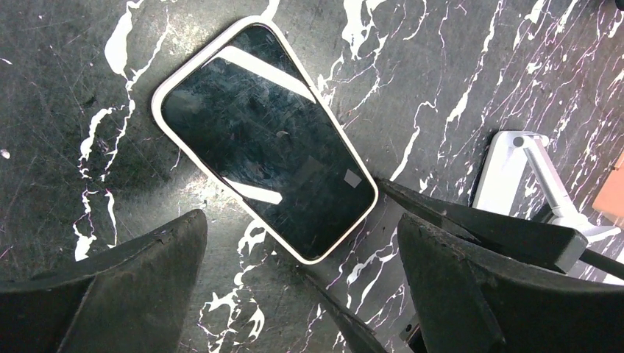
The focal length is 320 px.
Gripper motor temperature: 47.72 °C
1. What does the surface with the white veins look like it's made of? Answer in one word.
Marble
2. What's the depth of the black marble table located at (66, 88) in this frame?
5.3 in
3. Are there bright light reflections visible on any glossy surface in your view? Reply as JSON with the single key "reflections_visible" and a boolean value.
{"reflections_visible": true}
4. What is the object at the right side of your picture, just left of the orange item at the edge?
A white stand
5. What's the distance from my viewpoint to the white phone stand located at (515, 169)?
12.8 in
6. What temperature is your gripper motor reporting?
My gripper motor is reporting 47.72 °C.
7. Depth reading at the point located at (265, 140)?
7.1 in
